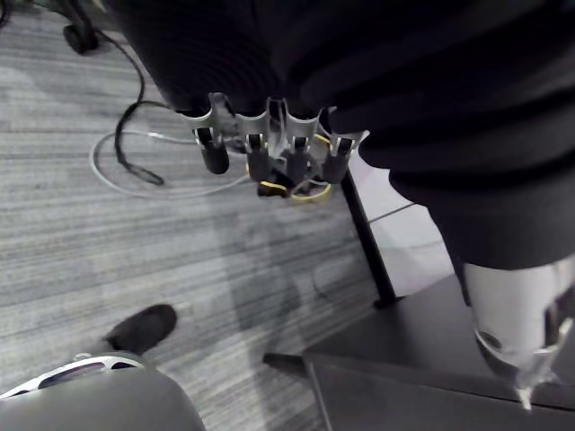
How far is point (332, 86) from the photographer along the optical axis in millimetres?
60

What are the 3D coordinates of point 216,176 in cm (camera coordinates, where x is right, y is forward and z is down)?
(-21.4, 74.3, -13.1)

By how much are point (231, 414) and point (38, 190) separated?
0.612 m

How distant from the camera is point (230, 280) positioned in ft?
2.214

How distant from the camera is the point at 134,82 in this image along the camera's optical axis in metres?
0.708

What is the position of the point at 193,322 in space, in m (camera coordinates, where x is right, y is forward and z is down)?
(-0.226, 0.607, 0.220)

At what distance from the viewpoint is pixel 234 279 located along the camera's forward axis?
0.681 metres

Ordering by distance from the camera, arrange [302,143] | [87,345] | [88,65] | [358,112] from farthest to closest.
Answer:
1. [88,65]
2. [87,345]
3. [302,143]
4. [358,112]

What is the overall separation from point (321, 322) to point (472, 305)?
2.370ft

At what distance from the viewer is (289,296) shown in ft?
2.426

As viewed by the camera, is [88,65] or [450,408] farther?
[88,65]

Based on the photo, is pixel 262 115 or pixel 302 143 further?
pixel 302 143

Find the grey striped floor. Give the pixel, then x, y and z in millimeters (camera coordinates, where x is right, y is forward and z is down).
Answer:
(135, 252), at (-348, 593, 63)

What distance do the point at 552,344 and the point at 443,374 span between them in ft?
0.732

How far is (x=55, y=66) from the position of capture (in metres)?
0.622

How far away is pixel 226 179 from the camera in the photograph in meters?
0.756

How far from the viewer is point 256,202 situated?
780 millimetres

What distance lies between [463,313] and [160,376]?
0.414m
